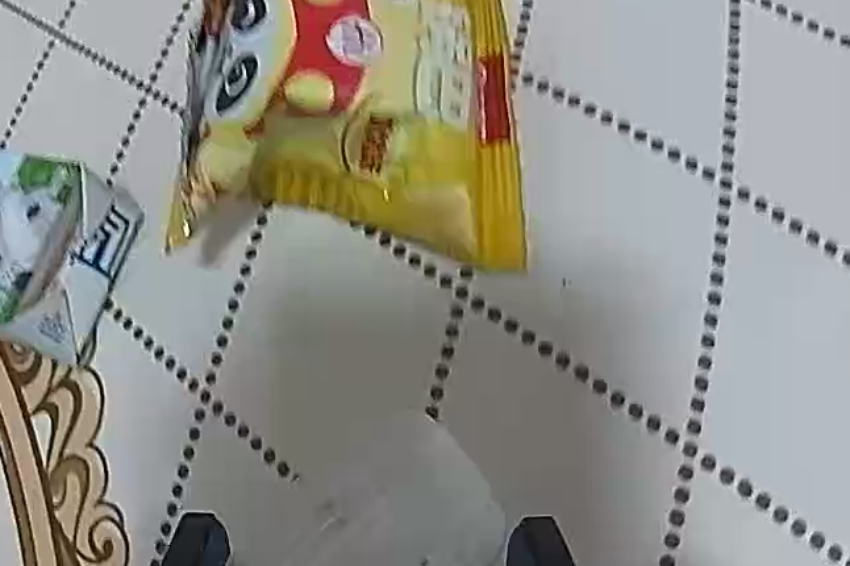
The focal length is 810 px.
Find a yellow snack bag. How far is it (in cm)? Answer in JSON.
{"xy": [374, 108], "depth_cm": 16.3}
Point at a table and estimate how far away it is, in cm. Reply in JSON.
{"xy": [834, 279], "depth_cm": 15.8}
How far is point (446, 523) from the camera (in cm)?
13.0
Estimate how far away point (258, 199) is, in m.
0.21
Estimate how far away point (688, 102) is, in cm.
18.3
